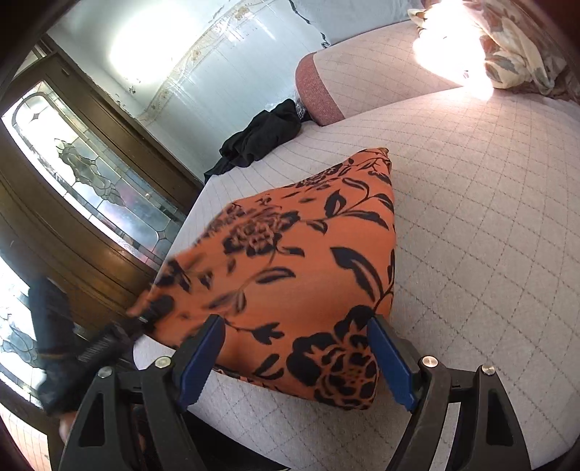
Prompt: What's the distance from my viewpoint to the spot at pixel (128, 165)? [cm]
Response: 85.2 centimetres.

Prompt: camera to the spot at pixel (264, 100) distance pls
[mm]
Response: 823 millimetres.

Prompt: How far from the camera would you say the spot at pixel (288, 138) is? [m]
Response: 0.600 metres.

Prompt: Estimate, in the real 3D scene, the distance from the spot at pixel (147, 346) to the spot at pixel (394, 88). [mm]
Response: 925 millimetres.

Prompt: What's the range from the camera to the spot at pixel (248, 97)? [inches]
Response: 32.2 inches.

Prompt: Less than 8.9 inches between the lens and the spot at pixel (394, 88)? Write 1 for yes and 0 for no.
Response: 0

